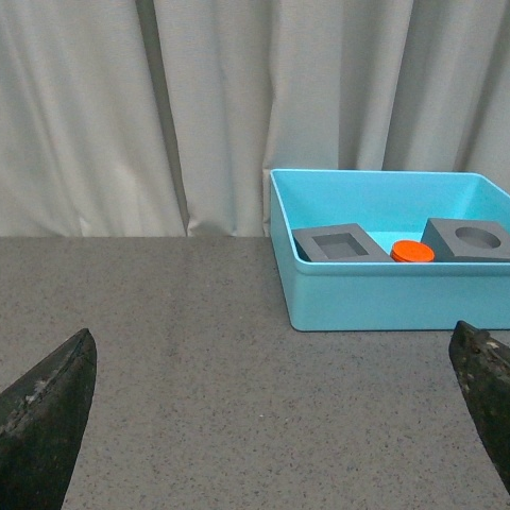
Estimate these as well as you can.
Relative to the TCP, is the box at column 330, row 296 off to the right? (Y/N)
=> Y
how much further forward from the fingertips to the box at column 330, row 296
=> 11.4 inches
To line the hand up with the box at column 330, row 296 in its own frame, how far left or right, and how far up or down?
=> 3.9 inches right / 7.5 inches down
